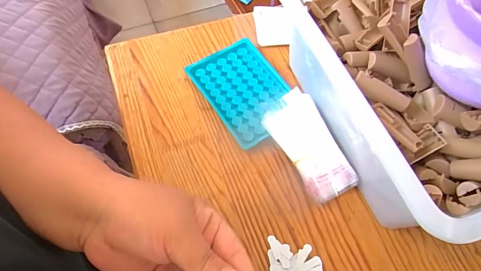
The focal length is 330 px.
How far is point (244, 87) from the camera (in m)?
0.388
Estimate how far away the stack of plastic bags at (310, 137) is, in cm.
35.2
